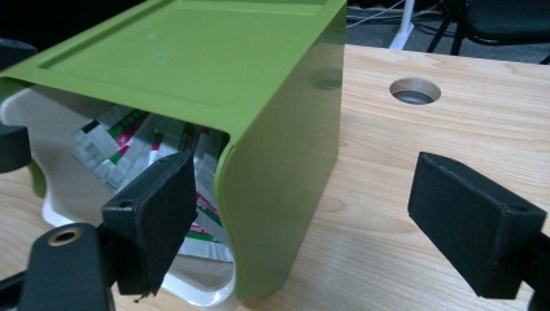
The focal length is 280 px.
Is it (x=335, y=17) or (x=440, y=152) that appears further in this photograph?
(x=440, y=152)

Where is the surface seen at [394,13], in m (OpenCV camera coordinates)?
(0.749, -0.882, 1.743)

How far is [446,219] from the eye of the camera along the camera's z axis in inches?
3.13

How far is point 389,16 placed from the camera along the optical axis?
1764 millimetres

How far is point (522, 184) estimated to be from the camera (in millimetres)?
204

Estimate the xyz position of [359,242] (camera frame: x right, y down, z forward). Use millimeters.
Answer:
(58, 59, 190)

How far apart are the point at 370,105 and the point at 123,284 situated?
0.892ft

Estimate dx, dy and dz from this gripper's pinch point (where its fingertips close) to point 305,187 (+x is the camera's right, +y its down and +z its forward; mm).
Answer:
(9, 12, 54)

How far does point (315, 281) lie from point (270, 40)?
0.143m

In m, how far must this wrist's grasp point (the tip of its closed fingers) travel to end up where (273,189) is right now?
0.013

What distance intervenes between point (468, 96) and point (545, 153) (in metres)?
0.084

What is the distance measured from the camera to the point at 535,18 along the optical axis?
0.711 metres

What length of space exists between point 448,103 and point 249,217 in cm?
26.2

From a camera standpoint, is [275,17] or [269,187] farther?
[275,17]

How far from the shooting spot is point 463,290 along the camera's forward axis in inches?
6.39

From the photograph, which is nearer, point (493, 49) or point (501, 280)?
point (501, 280)

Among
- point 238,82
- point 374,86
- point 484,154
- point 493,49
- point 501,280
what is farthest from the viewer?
point 493,49

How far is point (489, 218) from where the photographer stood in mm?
65

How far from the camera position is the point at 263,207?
0.368 ft

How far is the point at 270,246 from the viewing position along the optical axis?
0.428 feet

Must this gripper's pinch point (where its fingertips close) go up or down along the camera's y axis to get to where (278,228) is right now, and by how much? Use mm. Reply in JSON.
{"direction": "down", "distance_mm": 29}

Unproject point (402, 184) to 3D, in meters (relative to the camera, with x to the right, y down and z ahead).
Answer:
(0.099, 0.023, 0.217)

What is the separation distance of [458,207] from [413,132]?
19.7 centimetres

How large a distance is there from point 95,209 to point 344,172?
180 mm

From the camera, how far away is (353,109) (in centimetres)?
28.7

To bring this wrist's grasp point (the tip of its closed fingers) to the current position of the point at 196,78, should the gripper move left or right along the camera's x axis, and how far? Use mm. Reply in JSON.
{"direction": "left", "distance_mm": 41}

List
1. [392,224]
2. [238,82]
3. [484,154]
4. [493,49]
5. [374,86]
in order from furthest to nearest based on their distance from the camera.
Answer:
[493,49] > [374,86] > [484,154] > [392,224] > [238,82]
